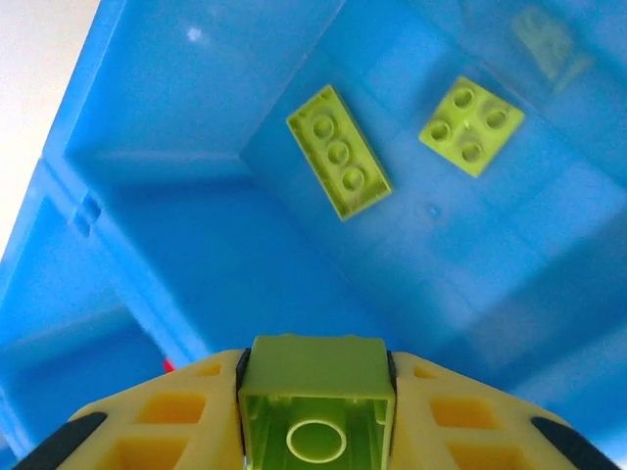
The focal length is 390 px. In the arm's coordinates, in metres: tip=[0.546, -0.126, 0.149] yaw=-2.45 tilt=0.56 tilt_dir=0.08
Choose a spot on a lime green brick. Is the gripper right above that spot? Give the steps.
Lime green brick: at (315, 421)
Going straight down, the gripper lands at: (317, 372)
Error right in the picture ≈ 0.006 m
Error up in the picture ≈ -0.004 m
Picture right, in the arm's axes = (cos(yaw), sin(yaw)) = (cos(-2.45), sin(-2.45)) = (-0.770, -0.638)
Picture up, in the arm's axes = (-sin(yaw), cos(yaw)) = (0.638, -0.770)
Move = error right · picture right + error up · picture up = 0.006 · (-0.770, -0.638) + (-0.004) · (0.638, -0.770) = (-0.007, -0.001) m
New position = tip + move = (0.546, -0.126) + (-0.007, -0.001) = (0.539, -0.127) m
Length of the move = √((-0.007)² + (-0.001)²) = 0.007 m
Lined up (within 0.02 m)? 0.007 < 0.02, so yes
